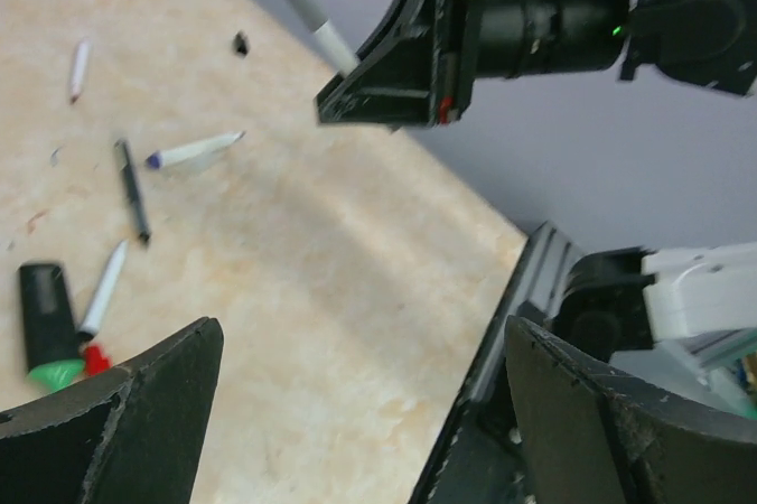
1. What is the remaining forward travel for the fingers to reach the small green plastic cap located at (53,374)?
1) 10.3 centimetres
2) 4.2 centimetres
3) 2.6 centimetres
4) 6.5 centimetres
2) 4.2 centimetres
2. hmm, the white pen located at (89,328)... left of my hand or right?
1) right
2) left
2) left
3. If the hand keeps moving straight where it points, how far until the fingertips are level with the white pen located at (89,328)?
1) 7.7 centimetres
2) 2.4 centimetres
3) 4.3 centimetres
1) 7.7 centimetres
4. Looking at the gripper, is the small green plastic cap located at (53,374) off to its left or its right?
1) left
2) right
1) left
